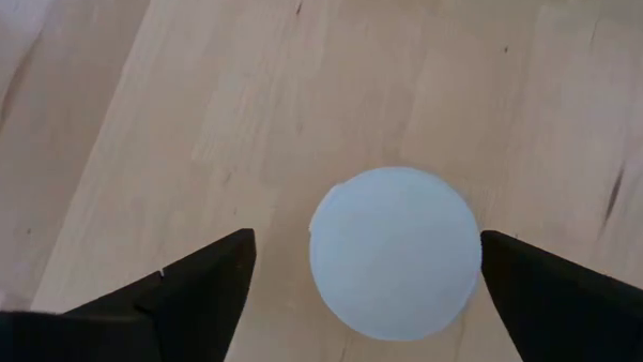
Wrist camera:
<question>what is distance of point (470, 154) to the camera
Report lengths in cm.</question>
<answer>16.0 cm</answer>
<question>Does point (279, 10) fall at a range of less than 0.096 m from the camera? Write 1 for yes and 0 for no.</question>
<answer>0</answer>
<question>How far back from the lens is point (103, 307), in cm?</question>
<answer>6.3 cm</answer>
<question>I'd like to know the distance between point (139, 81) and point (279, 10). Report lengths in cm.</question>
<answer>7.8 cm</answer>
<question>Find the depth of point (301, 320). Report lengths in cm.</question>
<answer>15.0 cm</answer>
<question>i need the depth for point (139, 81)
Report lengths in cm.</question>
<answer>16.9 cm</answer>
